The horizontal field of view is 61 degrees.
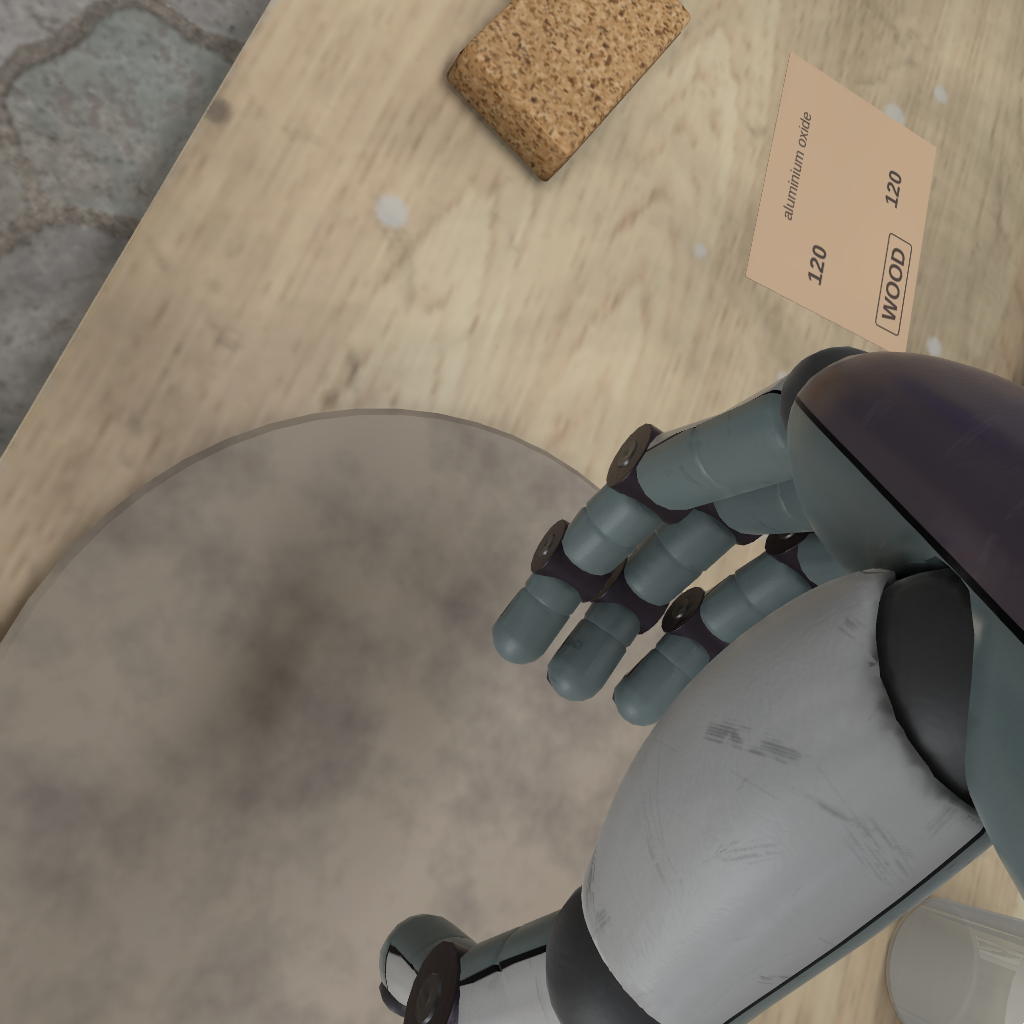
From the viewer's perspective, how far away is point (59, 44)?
1149 mm

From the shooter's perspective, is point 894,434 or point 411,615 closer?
point 894,434

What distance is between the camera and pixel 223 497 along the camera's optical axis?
288 mm

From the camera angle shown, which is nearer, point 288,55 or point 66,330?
point 288,55

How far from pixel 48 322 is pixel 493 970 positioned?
1191mm

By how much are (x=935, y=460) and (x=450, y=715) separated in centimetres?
24.6

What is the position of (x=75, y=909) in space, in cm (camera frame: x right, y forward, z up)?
(-13.0, 25.8, -11.8)

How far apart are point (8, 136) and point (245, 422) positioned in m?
1.05

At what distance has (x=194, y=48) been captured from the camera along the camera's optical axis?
4.013ft

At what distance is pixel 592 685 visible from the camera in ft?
0.66

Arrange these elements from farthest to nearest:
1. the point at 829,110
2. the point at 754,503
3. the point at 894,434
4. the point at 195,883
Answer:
the point at 829,110, the point at 195,883, the point at 754,503, the point at 894,434

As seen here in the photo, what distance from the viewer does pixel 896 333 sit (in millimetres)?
488

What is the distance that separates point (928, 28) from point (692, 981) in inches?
23.84

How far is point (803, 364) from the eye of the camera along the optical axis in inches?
5.14

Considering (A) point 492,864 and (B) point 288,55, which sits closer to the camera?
(A) point 492,864

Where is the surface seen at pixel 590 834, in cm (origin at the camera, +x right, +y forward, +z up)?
(3.0, 33.1, -12.3)

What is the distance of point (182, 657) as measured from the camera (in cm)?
27.7

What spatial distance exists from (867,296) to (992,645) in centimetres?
45.9

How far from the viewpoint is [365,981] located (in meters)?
0.29

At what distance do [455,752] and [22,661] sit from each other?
0.14m

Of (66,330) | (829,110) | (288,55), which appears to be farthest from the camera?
(66,330)

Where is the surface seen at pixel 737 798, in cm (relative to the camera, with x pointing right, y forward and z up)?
(2.2, 8.3, -2.7)

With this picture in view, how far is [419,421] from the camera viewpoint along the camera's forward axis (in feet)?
1.05
